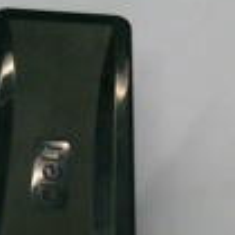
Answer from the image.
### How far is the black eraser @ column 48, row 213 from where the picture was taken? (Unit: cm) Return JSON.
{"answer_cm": 13.3}

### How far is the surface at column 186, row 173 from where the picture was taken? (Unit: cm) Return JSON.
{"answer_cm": 17.7}

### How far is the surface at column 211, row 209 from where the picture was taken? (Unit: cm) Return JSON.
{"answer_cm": 17.1}

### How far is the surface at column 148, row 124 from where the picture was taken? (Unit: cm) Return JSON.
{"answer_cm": 18.6}

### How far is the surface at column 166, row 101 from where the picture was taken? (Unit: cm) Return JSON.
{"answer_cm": 19.2}

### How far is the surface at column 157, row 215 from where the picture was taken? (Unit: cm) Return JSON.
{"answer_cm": 16.7}

